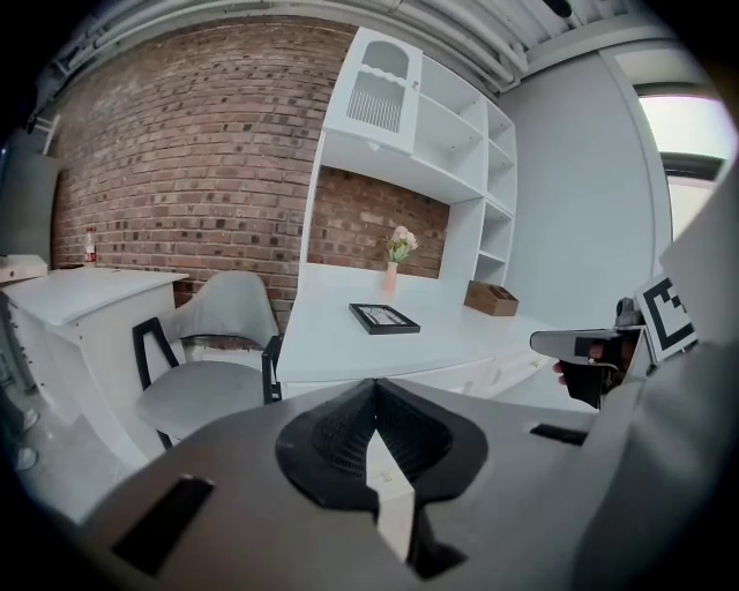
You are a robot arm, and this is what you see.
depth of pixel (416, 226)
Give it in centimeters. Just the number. 91.4
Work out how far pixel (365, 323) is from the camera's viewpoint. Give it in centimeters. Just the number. 32.9
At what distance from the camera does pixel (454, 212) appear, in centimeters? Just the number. 83.8
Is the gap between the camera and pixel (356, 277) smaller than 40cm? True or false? false
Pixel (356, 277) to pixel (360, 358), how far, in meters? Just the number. 0.578
